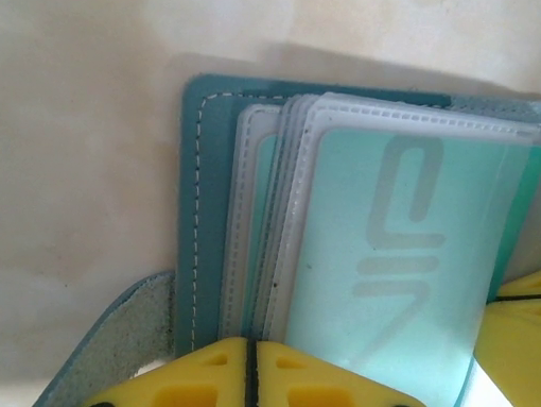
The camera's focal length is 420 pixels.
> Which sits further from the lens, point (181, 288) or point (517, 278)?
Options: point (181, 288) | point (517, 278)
point (517, 278)
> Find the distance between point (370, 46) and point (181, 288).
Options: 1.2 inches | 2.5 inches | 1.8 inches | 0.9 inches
2.5 inches
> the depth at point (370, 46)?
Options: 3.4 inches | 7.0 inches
3.4 inches
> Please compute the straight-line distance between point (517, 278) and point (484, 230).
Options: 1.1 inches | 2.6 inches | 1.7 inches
1.1 inches
